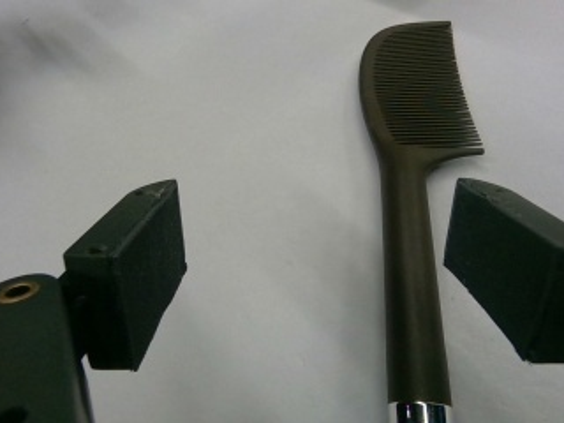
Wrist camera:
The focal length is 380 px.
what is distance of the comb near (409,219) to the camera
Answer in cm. 14.7
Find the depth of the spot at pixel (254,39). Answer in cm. 26.0
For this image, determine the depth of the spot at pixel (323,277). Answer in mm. 158
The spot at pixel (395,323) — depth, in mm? 127
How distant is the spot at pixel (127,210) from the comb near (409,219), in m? 0.104
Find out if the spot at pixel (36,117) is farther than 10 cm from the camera yep
